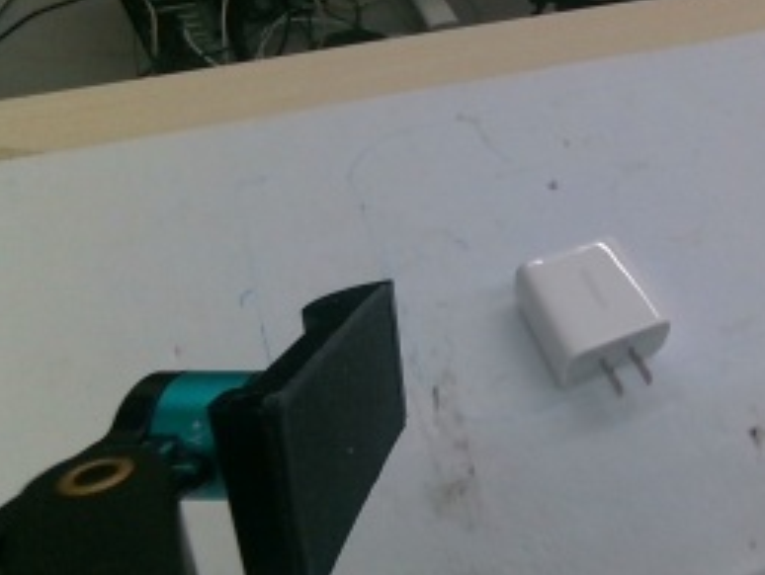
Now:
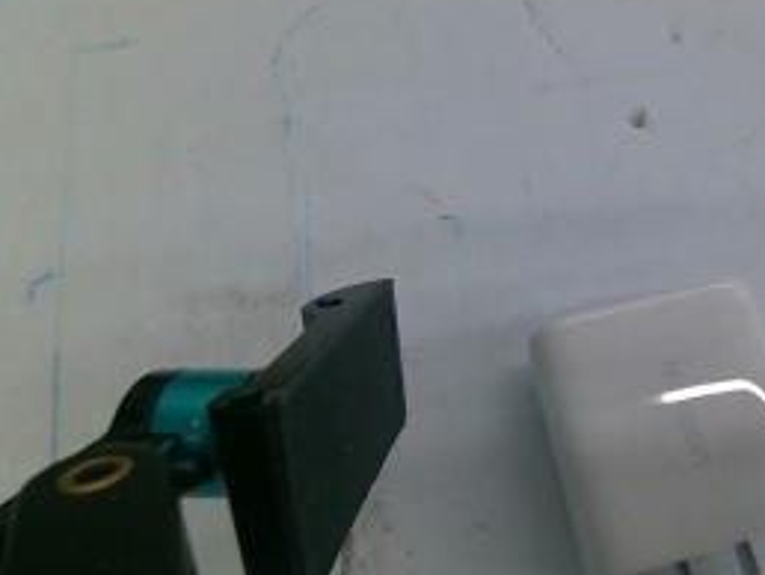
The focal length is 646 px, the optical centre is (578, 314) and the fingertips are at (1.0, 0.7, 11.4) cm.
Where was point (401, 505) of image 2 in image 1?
[459, 372]
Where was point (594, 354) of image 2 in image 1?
[549, 274]
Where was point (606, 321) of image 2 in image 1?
[551, 261]
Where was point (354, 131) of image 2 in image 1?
[400, 207]
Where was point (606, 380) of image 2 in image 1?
[557, 283]
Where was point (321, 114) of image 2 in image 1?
[380, 201]
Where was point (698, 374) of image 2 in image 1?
[598, 280]
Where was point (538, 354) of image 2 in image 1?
[520, 280]
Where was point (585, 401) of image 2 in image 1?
[548, 293]
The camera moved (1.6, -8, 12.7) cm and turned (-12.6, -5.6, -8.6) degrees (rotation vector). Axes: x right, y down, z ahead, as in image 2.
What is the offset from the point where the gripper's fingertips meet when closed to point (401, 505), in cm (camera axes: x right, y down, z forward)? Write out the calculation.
In image 1: (459, 372)
Lens distortion: small
Without the rotation = (459, 372) rotated by (12.6, 5.6, 8.6) degrees = (526, 216)
Disparity in y = 216 - 505 = -289 px
Pixels from centre = 216 - 314 = -98 px
Depth = (focal length × move down - pixels from centre × move ahead) / disparity = (646 × (-8) - (-98) × 12.7) / (-289) = (-5168 - (-1244.6)) / (-289) = -3923.4 / (-289) = 13.6 cm
Right of the camera = (x - centre x) × depth / focal length = (401 - 578) × 13.6 / 646 = -3.7 cm
Down from the camera = (y - centre y) × depth / focal length = (505 - 314) × 13.6 / 646 = 4.0 cm
Offset = (right, down, depth) - fingertips = (-3.7, 4.0, 13.6) - (1.0, 0.7, 11.4) = (-4.7, 3.3, 2.2) cm
Between the fingers? no
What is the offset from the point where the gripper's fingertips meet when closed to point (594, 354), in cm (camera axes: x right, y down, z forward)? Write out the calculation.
In image 1: (549, 274)
Lens distortion: small
Without the rotation = (549, 274) rotated by (12.6, 5.6, 8.6) degrees = (630, 128)
Disparity in y = 128 - 354 = -226 px
Pixels from centre = 128 - 314 = -186 px
Depth = (focal length × move down - pixels from centre × move ahead) / disparity = (646 × (-8) - (-186) × 12.7) / (-226) = (-5168 - (-2362.2)) / (-226) = -2805.8 / (-226) = 12.4 cm
Right of the camera = (x - centre x) × depth / focal length = (594 - 578) × 12.4 / 646 = 0.3 cm
Down from the camera = (y - centre y) × depth / focal length = (354 - 314) × 12.4 / 646 = 0.8 cm
Offset = (right, down, depth) - fingertips = (0.3, 0.8, 12.4) - (1.0, 0.7, 11.4) = (-0.7, 0.1, 1.0) cm
Between the fingers? maybe
